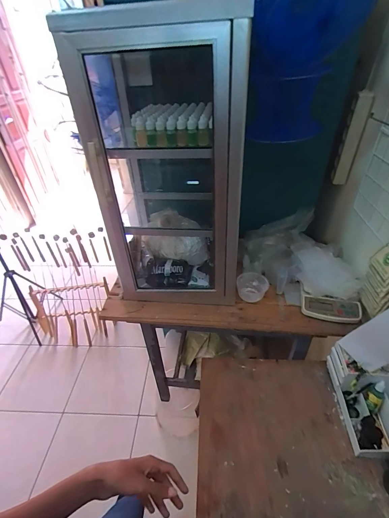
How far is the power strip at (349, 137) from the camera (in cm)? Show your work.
Edges: (368, 90), (334, 185)
Physical size: about 31.4 cm
Size in pixels = sqrt((368 - 334)^2 + (185 - 90)^2) = 101 px
Focal length: about 270 px
Depth = focal length * physical size / size in pixels = 270 * 31.4 / 101 = 83.9 cm
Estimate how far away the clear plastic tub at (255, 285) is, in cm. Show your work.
Edges: (236, 286), (269, 286)
Physical size: about 10.6 cm
Size in pixels = 269 - 236 = 33 px
Depth = focal length * physical size / size in pixels = 270 * 10.6 / 33 = 86.7 cm
